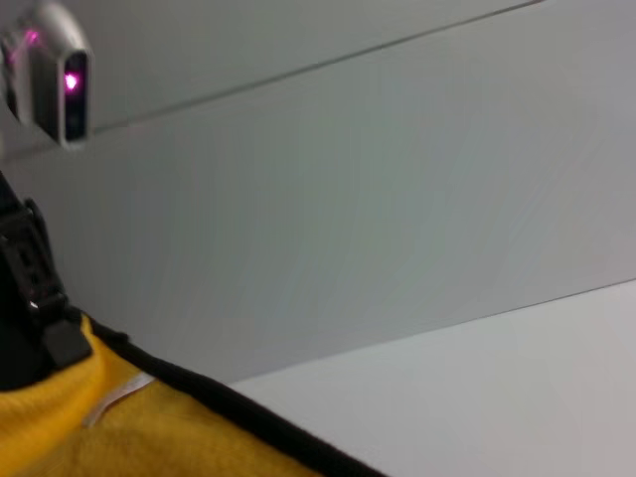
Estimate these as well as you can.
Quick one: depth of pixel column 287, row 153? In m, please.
Maybe 0.687 m.

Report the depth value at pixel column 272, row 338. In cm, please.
The camera is 81.1 cm from pixel column 272, row 338.

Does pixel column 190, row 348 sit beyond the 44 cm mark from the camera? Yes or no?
yes

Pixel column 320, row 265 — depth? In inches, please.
Depth: 29.9 in.

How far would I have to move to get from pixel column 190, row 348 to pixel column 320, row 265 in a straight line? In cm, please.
About 21.5 cm apart.

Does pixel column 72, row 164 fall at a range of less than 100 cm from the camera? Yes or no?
yes

